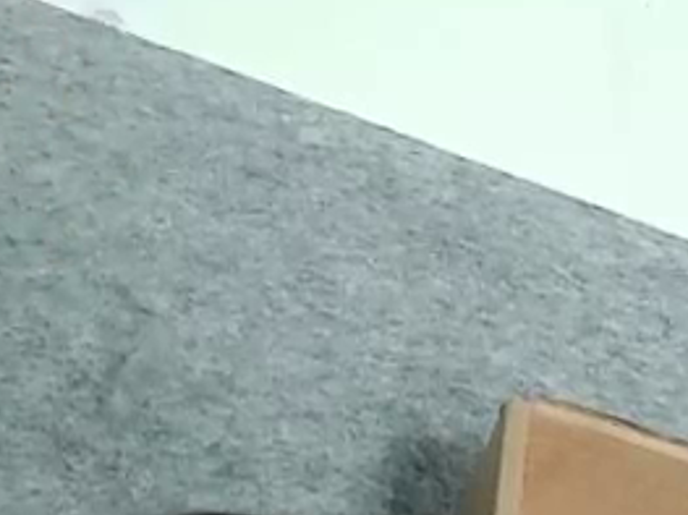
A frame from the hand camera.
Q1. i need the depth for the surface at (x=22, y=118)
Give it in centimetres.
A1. 39.9 centimetres

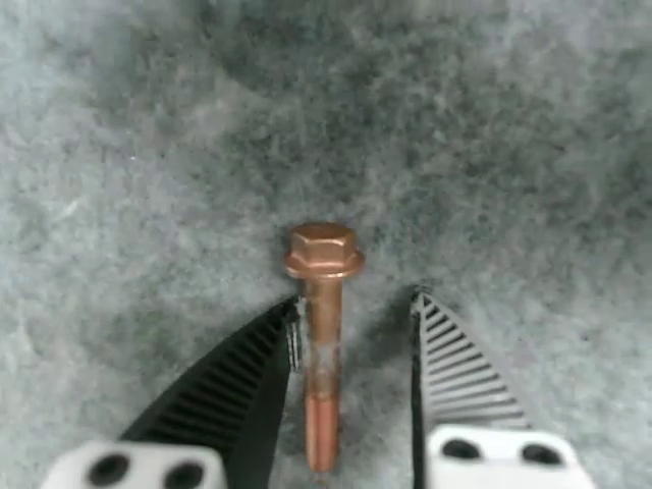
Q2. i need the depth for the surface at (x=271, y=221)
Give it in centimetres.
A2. 12.4 centimetres

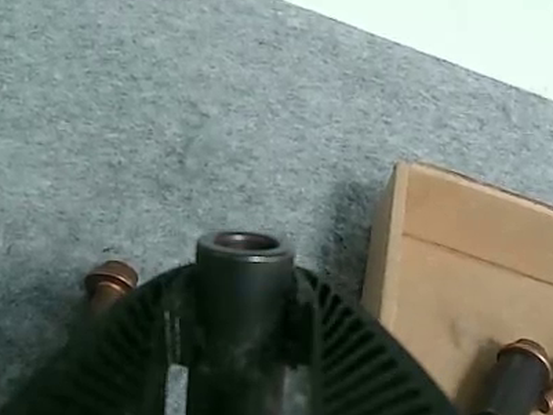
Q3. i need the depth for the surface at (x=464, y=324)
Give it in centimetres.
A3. 26.9 centimetres

